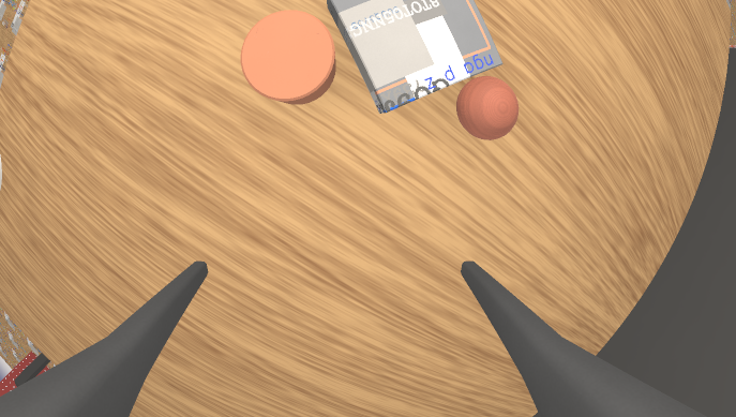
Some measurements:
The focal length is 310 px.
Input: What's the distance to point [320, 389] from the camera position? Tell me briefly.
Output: I'd say 254mm.
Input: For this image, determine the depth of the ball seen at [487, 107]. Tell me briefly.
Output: Maybe 155mm.
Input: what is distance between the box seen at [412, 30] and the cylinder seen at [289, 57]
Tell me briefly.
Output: 69mm or so.
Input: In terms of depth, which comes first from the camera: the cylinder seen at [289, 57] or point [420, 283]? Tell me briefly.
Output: The nearer one is the cylinder seen at [289, 57].
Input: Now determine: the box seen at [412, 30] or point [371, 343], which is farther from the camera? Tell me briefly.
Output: Looks like point [371, 343].
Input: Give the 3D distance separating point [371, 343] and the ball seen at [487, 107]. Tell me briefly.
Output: Somewhere around 199mm.
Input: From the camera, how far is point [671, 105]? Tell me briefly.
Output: 205mm, roughly.
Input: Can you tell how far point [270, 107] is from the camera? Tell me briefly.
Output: That's 179mm.
